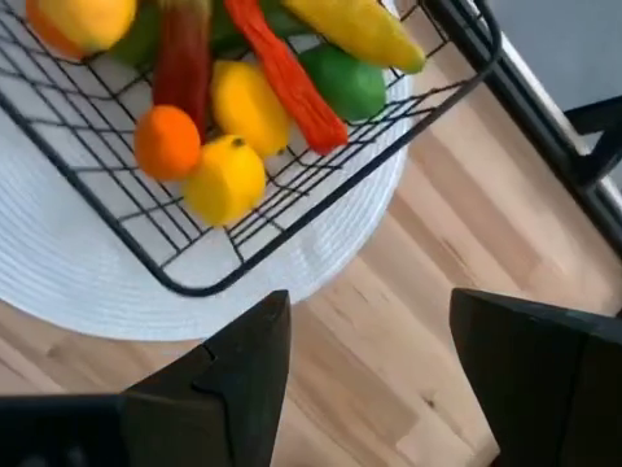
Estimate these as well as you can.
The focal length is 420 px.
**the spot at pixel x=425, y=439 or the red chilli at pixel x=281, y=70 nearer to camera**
the red chilli at pixel x=281, y=70

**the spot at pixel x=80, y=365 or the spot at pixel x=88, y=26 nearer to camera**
the spot at pixel x=88, y=26

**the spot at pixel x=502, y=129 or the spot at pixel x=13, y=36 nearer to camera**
the spot at pixel x=13, y=36

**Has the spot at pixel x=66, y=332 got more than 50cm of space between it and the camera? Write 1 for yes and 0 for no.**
0

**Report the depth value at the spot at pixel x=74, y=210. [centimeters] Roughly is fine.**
roughly 31cm

